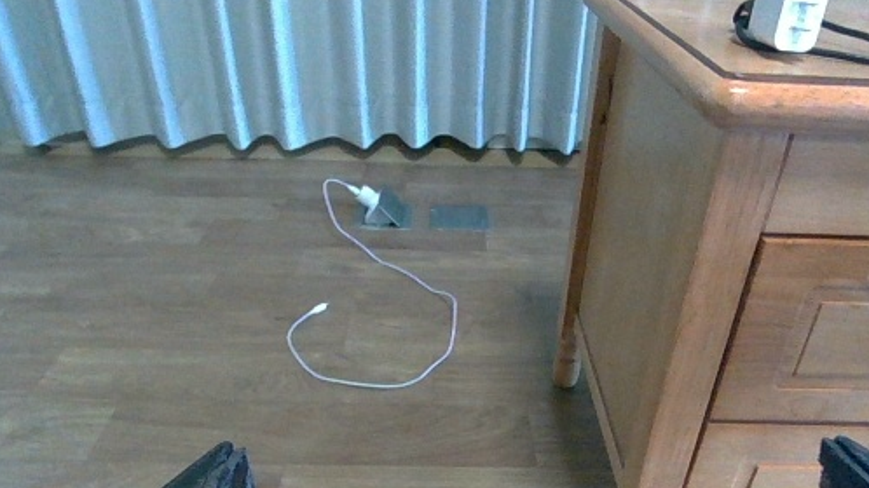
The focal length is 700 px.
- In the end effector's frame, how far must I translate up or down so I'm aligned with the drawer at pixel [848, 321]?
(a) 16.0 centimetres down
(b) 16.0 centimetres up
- (a)
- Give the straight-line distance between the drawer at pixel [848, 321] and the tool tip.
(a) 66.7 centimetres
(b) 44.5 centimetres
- (b)
